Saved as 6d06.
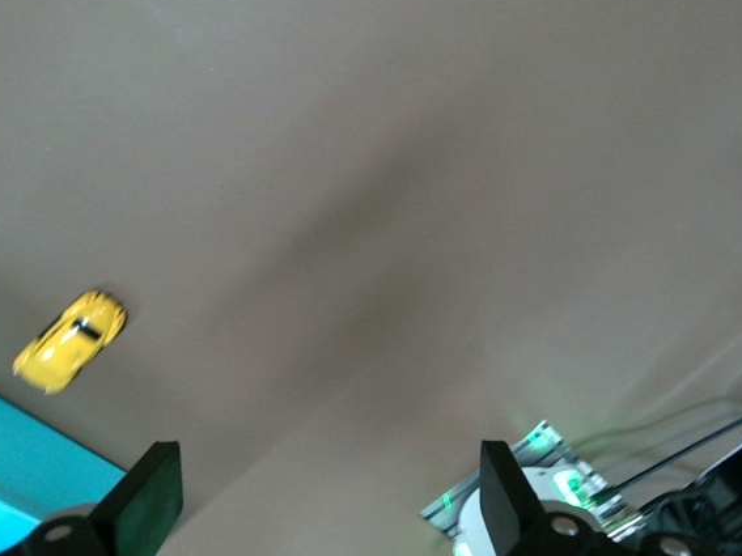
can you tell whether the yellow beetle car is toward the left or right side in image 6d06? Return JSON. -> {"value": "left"}
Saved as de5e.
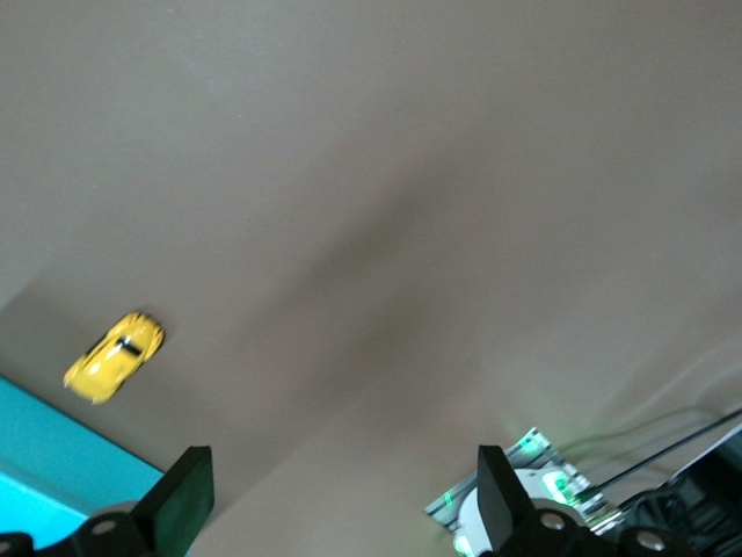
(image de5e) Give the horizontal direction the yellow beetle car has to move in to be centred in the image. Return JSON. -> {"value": "right"}
